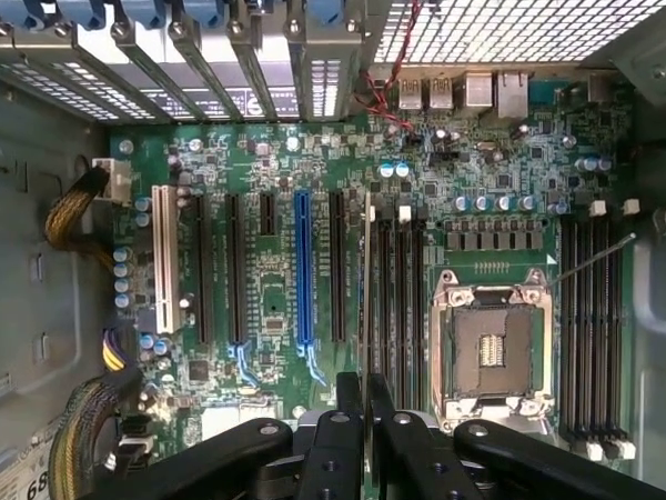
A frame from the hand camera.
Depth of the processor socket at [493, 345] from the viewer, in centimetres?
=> 27.1 cm
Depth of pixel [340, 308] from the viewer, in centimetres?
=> 26.4 cm
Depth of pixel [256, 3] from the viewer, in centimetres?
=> 15.0 cm
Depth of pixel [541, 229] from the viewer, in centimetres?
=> 27.1 cm
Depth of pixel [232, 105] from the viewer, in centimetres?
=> 22.9 cm
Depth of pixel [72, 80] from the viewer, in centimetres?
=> 18.3 cm
